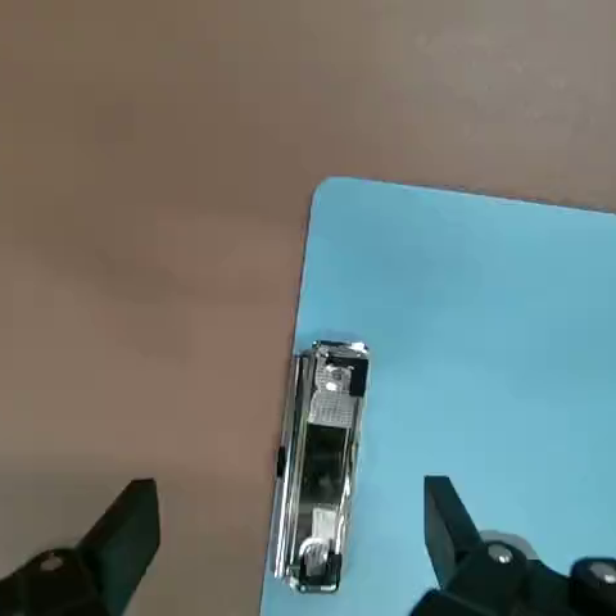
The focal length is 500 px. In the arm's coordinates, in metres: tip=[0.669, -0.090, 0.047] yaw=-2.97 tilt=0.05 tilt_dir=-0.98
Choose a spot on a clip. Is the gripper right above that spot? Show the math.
Clip: at (325, 466)
Going straight down, the gripper lands at: (302, 445)
Gap right in the picture ≈ 0.009 m
Gap up in the picture ≈ -0.008 m
Picture right, in the arm's axes = (cos(yaw), sin(yaw)) = (cos(-2.97), sin(-2.97)) = (-0.985, -0.171)
Picture up, in the arm's axes = (-sin(yaw), cos(yaw)) = (0.171, -0.985)
Move = gap right · picture right + gap up · picture up = 0.009 · (-0.985, -0.171) + (-0.008) · (0.171, -0.985) = (-0.010, 0.006) m
New position = tip + move = (0.669, -0.090) + (-0.010, 0.006) = (0.659, -0.084) m
Distance to move = √((-0.010)² + 0.006²) = 0.012 m
Lined up (within 0.02 m)? 0.012 < 0.02, so yes
